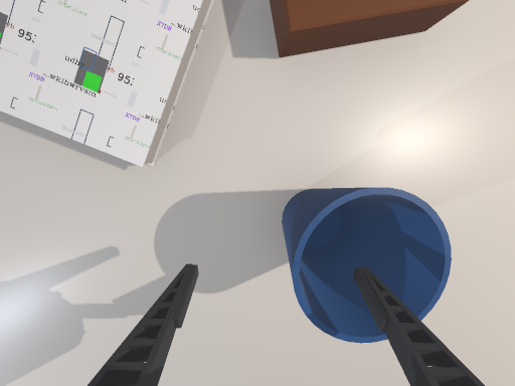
- Operator question: is the cup to the gripper's left in this view? (Y/N)
= N
- Do the fingers need to come up or go down in the wrist cam's view to aim at the spot at (480, 65)?
= up
- How far the fingers are from the spot at (40, 163)? [cm]
= 18
- Where does the spot at (106, 348) sit relative to the end effector, in its frame, along all three axes? [cm]
= left by 13 / down by 11 / forward by 3
- What's the approach-axis offset to the cup from the fingertips? [cm]
= 4
